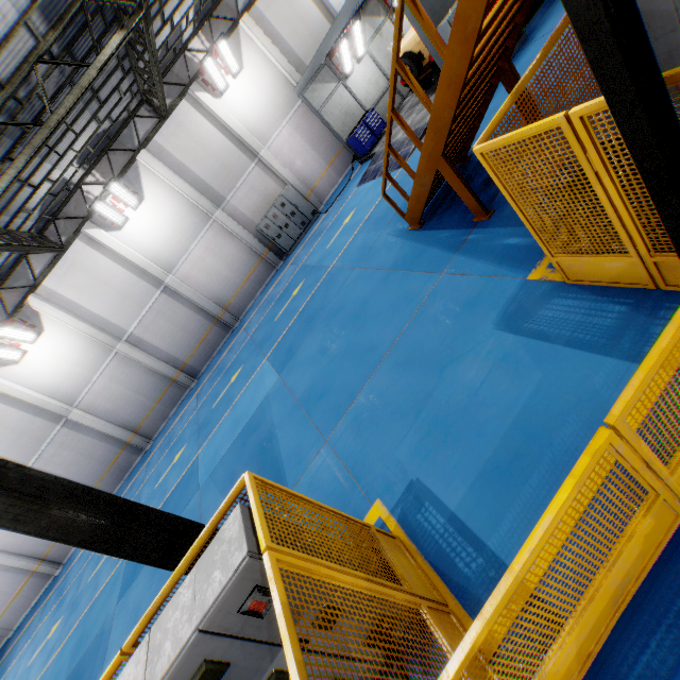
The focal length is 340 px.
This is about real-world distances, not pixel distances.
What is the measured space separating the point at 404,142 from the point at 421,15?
10.2 m

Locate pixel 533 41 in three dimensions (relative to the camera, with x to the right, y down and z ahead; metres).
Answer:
(5.55, -8.53, 9.73)

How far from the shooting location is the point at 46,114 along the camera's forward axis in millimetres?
10125

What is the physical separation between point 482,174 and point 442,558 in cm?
763

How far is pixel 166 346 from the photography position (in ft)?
58.0

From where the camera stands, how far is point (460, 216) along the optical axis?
7.45 metres

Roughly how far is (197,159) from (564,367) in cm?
1809

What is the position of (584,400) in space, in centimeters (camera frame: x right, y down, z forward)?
(255, 63, 354)

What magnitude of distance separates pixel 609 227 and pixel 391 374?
374 cm

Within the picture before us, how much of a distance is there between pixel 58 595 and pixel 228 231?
18.6m

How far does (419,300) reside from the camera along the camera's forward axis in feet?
22.5

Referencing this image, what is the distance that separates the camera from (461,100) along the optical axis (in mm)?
5402

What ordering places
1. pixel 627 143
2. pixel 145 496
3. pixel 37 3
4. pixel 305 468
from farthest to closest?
pixel 145 496, pixel 37 3, pixel 305 468, pixel 627 143

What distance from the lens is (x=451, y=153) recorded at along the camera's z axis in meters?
7.20

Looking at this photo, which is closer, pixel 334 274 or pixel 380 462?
pixel 380 462

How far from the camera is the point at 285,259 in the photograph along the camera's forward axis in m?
18.9

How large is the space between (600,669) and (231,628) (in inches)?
110

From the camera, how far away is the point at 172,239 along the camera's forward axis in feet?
54.9

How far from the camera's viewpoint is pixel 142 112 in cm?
1526

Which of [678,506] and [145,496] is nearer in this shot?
[678,506]

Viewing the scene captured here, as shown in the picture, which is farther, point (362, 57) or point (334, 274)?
point (362, 57)

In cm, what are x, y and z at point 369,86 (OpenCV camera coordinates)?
(145, -1259, 1689)

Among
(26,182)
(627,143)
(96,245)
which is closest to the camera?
(627,143)
